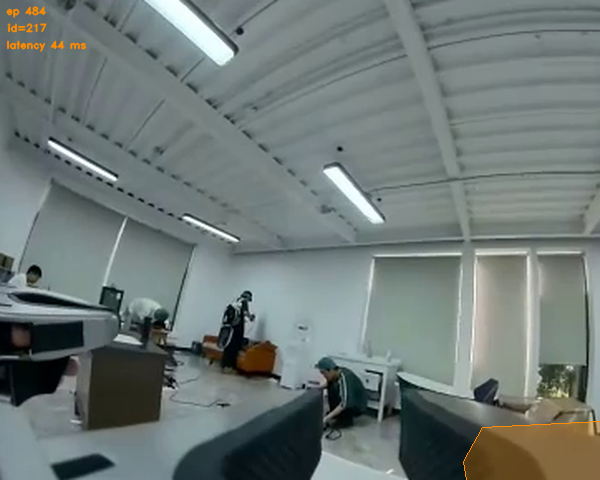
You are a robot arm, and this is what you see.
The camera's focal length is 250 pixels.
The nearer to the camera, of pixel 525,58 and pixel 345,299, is pixel 525,58.
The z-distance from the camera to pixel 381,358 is 3.45m.
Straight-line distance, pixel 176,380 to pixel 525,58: 5.39m.
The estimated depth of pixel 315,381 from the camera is 4.06m.
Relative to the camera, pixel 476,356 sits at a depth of 2.72m.
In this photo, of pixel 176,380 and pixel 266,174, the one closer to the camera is pixel 266,174.
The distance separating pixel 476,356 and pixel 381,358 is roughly 1.44m.
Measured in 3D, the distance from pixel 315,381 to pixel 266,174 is 3.49m.
